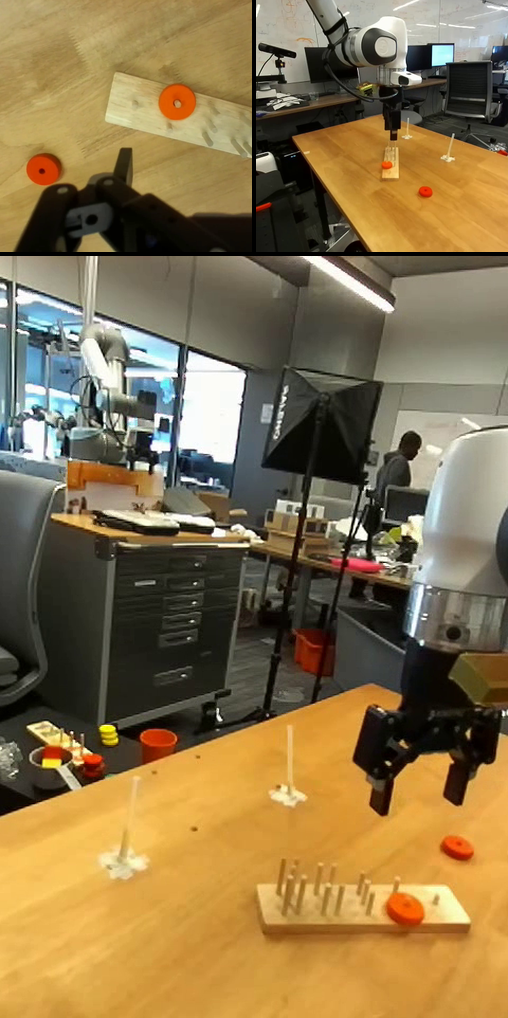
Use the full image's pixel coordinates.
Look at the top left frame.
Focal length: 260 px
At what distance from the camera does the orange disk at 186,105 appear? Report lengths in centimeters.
It's roughly 25.9 centimeters from the lens.
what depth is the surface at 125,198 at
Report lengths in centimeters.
The surface at 125,198 sits about 10.0 centimeters away.
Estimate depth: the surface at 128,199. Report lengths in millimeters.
About 97 millimeters.
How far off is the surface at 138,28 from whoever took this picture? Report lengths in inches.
Close to 10.0 inches.
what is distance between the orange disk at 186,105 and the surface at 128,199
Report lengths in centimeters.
About 17.9 centimeters, straight-line.
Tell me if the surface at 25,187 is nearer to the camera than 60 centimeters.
yes
